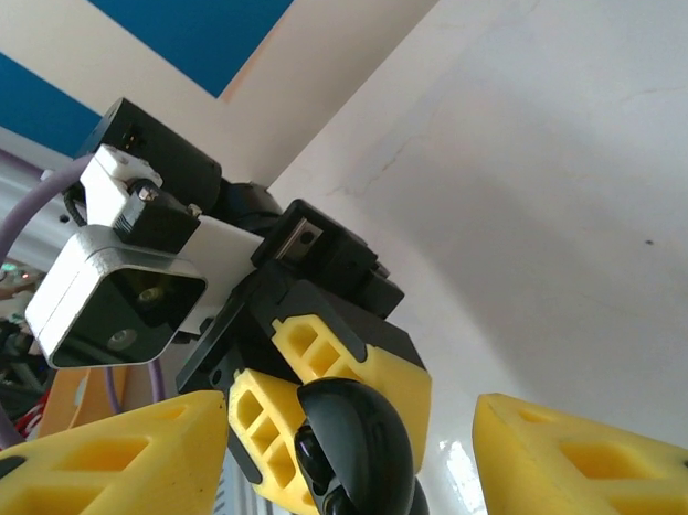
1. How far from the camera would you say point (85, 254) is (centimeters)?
about 12.7 centimeters
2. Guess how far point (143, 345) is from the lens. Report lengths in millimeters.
about 151 millimeters
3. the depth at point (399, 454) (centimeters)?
about 10.4 centimeters
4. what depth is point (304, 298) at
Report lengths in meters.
about 0.155 meters
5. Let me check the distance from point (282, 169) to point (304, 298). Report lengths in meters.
about 0.607 meters
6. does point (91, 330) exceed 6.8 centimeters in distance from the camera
yes
